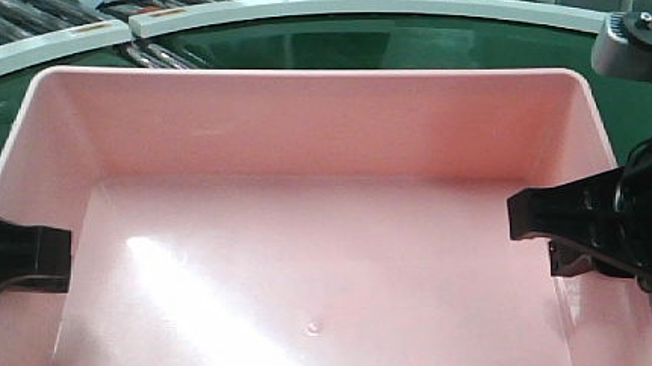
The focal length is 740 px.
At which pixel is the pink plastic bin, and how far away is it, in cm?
(292, 292), 45.6 cm
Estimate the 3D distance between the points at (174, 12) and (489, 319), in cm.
139.4
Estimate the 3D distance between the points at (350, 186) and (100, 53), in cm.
121.8
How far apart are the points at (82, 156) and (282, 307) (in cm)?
16.2
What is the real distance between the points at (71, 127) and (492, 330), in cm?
28.4
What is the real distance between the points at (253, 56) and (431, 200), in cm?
112.9
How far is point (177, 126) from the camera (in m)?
0.463
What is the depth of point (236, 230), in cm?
48.1
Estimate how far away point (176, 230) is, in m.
0.479
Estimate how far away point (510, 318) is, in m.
0.450
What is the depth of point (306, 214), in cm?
49.3
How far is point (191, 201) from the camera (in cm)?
49.2
